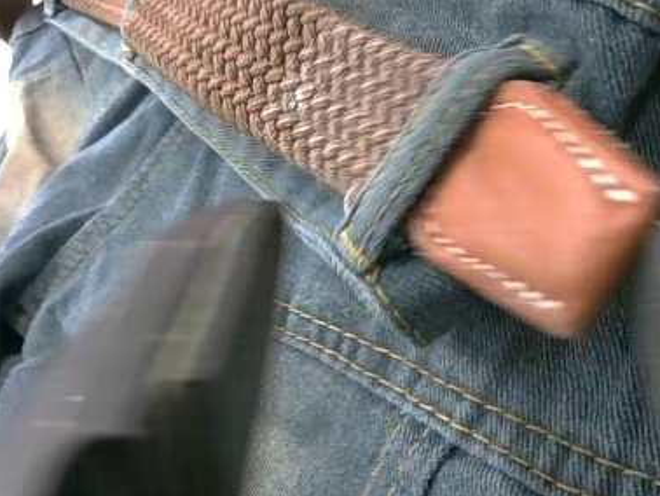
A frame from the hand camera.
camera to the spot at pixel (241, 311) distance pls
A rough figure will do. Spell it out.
Seventy-four millimetres
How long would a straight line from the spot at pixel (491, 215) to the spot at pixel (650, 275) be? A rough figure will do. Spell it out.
Twenty-two millimetres
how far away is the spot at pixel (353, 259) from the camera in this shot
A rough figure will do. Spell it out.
One hundred ten millimetres
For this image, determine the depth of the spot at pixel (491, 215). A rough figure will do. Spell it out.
Ninety-four millimetres
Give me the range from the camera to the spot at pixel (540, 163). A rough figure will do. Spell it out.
Ninety-one millimetres
